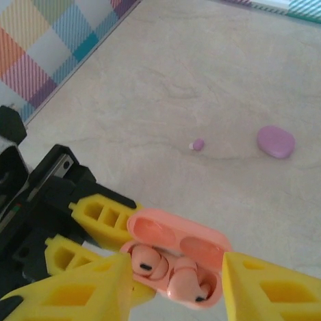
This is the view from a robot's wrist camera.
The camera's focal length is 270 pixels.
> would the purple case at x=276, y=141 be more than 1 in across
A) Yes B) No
A) Yes
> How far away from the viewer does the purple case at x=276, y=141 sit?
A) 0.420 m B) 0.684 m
A) 0.420 m
